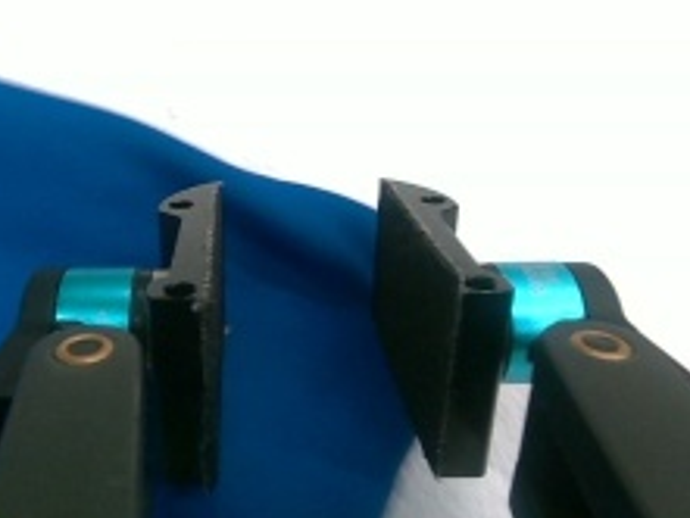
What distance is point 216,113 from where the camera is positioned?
136mm

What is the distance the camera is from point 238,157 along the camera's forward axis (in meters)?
0.13

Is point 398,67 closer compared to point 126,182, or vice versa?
point 126,182

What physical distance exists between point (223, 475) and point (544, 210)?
8.0 cm

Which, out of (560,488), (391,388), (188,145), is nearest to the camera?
(560,488)

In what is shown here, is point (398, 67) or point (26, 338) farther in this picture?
point (398, 67)

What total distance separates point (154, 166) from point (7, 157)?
0.096 ft

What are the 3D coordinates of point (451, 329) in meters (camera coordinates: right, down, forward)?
(0.012, 0.008, 0.082)

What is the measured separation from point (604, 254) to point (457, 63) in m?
0.05

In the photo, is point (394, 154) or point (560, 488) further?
point (394, 154)

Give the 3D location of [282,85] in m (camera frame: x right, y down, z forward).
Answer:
(-0.013, -0.036, 0.141)

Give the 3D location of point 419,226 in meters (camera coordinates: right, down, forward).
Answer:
(0.009, -0.004, 0.092)

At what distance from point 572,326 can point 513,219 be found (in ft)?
0.19

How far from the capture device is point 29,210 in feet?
0.35

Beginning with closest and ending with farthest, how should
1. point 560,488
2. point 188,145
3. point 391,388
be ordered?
point 560,488, point 391,388, point 188,145

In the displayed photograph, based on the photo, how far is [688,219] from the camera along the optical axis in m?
0.14

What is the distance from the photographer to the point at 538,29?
15.6 cm

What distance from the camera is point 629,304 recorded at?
0.13 meters

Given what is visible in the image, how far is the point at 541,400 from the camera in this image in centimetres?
7.6

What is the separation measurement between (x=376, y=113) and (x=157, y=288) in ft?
0.25

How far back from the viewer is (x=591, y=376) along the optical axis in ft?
0.23

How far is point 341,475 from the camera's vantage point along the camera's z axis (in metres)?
0.10
